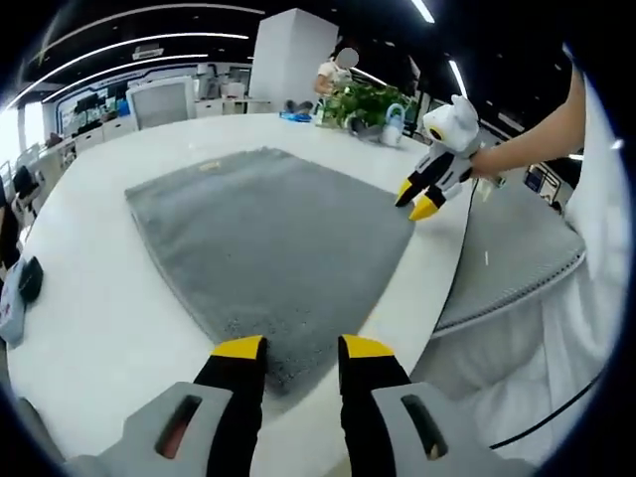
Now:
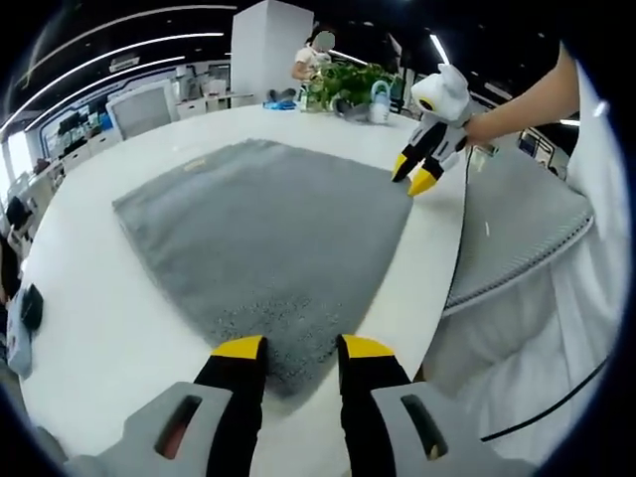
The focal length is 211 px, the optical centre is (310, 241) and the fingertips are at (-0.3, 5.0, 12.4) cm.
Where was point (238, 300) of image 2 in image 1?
[243, 300]
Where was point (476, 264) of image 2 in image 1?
[470, 291]
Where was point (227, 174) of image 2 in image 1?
[241, 179]
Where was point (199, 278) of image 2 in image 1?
[207, 277]
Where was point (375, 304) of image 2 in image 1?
[371, 318]
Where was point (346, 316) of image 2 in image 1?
[344, 326]
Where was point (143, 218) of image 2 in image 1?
[155, 211]
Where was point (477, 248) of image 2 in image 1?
[473, 276]
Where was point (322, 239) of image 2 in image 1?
[326, 254]
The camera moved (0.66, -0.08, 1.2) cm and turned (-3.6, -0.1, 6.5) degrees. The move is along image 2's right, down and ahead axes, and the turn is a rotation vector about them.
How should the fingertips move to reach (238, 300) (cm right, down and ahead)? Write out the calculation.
Match in image 1: (243, 300)
Lens distortion: too large to triangulate
Estimated depth ≈ 14.2 cm
Right of the camera ≈ -5.2 cm
Down from the camera ≈ 4.3 cm
Offset = (right, down, depth) - fingertips = (-5.2, 4.3, 14.2) - (-0.3, 5.0, 12.4) = (-4.9, -0.7, 1.8) cm
Between the fingers? no
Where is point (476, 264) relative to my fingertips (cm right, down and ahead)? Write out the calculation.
Match in image 1: (470, 291)
Lens distortion: too large to triangulate
Estimated depth ≈ 17.3 cm
Right of the camera ≈ 17.8 cm
Down from the camera ≈ 2.5 cm
Offset = (right, down, depth) - fingertips = (17.8, 2.5, 17.3) - (-0.3, 5.0, 12.4) = (18.1, -2.5, 4.9) cm
Between the fingers? no
